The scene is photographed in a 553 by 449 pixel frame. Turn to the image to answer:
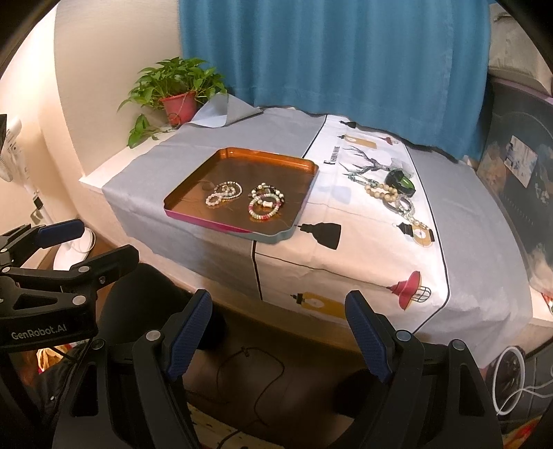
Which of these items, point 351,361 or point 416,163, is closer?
point 416,163

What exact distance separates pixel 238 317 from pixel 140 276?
521 mm

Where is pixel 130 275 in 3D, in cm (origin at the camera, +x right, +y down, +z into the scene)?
(-23.5, 6.6, 27.7)

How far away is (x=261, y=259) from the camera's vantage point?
13.00 inches

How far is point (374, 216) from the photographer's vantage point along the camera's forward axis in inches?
14.04

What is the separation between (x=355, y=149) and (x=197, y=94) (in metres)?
0.613

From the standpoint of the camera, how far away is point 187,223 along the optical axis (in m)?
0.358

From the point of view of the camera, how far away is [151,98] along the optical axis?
0.596 m

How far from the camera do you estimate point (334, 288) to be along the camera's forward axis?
0.319m

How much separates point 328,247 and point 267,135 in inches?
17.77

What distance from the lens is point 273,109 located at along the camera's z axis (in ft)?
2.639

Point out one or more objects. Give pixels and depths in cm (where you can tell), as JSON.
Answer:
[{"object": "potted plant", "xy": [177, 90], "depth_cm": 61.6}, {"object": "copper tray", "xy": [238, 228], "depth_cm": 33.2}, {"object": "green bangle", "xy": [399, 183]}]

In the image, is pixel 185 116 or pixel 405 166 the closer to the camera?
pixel 405 166

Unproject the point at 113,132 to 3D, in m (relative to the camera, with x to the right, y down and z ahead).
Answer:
(-0.625, -0.386, 0.561)

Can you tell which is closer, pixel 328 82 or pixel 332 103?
pixel 328 82

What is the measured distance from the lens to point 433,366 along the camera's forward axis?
0.179 ft

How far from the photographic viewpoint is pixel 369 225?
0.342m

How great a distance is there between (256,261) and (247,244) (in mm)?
33
